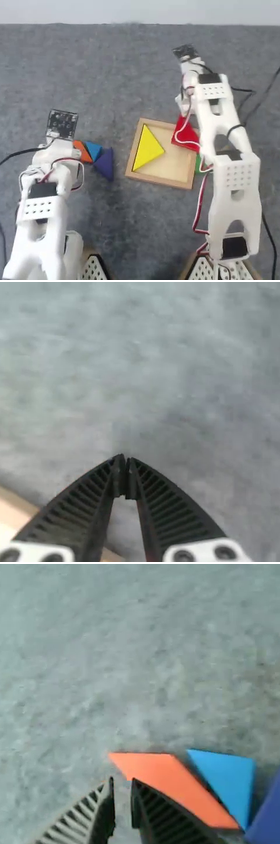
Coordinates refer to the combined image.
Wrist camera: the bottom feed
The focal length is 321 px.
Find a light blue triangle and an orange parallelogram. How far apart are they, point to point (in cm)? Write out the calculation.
Light blue triangle: at (227, 777), depth: about 15.3 cm
Orange parallelogram: at (171, 785), depth: about 15.7 cm
Gap across the image: about 2.7 cm
Depth gap = 15.7 - 15.3 = 0.4 cm
Distance = sqrt(gap across the image^2 + depth gap^2) = sqrt(2.7^2 + 0.4^2) = 2.7 cm
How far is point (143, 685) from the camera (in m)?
0.186
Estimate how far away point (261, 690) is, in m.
0.172
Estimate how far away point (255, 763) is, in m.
0.161
